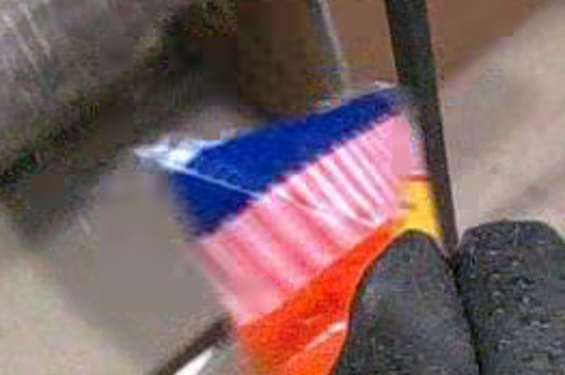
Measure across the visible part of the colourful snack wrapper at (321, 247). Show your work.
Physical size ≈ 3.4 cm
Edge pixels: (217, 292), (431, 200)
Size in the image = √((431 − 217)² + (292 − 200)²) = 233 px
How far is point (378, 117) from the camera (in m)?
0.126
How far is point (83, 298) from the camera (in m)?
0.951
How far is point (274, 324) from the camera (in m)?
0.118
